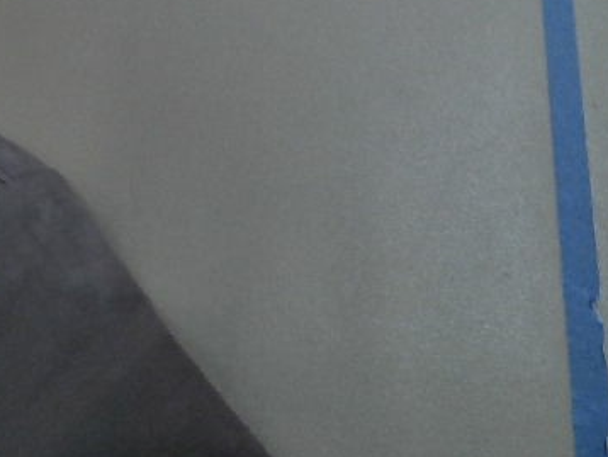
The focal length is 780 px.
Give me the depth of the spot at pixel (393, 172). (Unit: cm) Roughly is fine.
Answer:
approx. 25 cm
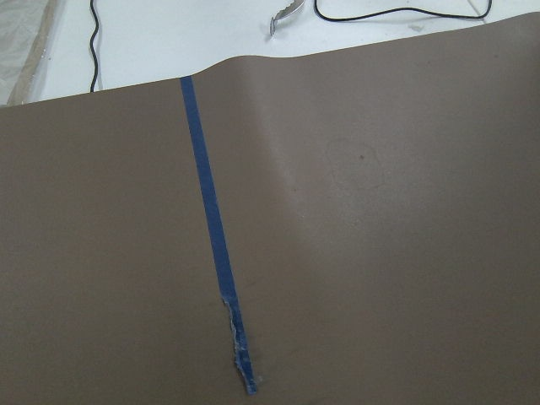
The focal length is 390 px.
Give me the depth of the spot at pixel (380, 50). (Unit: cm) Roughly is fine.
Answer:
approx. 36 cm
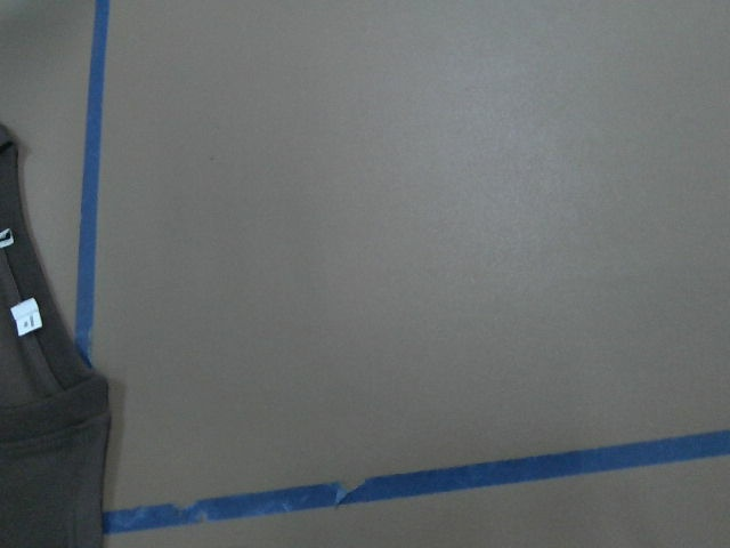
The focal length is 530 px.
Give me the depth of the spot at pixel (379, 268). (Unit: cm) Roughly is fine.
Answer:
approx. 27 cm
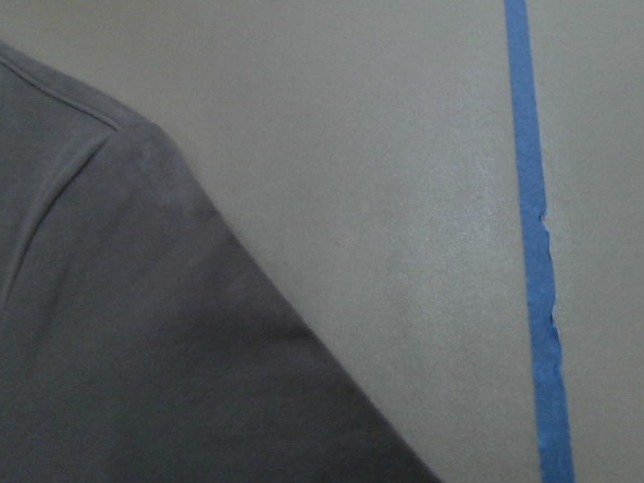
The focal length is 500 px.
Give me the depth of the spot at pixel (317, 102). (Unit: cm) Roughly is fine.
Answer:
approx. 23 cm
